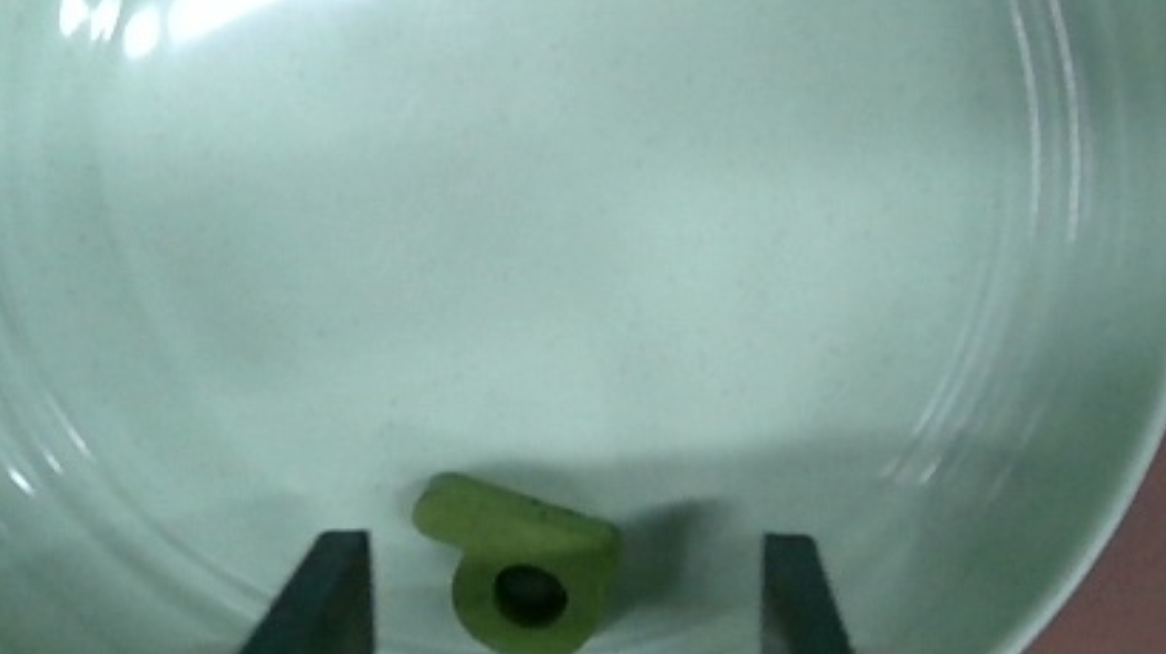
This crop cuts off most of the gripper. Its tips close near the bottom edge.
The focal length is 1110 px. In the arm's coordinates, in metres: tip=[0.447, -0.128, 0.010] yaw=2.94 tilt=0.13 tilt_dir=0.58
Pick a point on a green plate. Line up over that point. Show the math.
Green plate: at (1082, 89)
Spot straight below the gripper: (562, 628)
Gap right in the image ≈ 0.071 m
Gap up in the image ≈ 0.080 m
Image right, in the arm's axes = (cos(yaw), sin(yaw)) = (cos(2.94), sin(2.94)) = (-0.980, 0.200)
Image up, in the arm's axes = (-sin(yaw), cos(yaw)) = (-0.200, -0.980)
Move = gap right × image right + gap up × image up = 0.071 × (-0.980, 0.200) + 0.080 × (-0.200, -0.980) = (-0.086, -0.064) m
Target = tip + move = (0.447, -0.128) + (-0.086, -0.064) = (0.361, -0.192) m
Length of the move = √((-0.086)² + (-0.064)²) = 0.107 m
Lined up already (within 0.02 m)? 0.107 ≥ 0.02, so no
